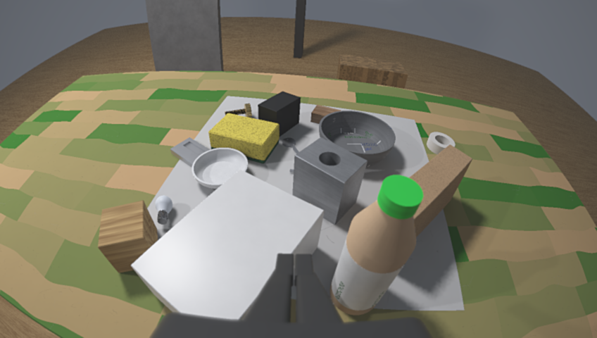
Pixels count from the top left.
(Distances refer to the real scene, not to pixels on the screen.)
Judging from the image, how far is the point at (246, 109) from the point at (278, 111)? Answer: 0.092 metres
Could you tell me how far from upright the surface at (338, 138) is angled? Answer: 90°
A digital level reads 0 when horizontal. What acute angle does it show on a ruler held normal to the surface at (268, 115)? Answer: 0°
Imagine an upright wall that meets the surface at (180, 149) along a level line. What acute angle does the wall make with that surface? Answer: 89°
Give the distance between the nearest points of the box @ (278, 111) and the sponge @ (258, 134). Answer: 0.006 metres
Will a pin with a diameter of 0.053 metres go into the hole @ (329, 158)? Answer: no
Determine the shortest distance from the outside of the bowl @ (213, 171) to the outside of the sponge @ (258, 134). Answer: 0.006 metres
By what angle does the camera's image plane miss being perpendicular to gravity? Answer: 49°
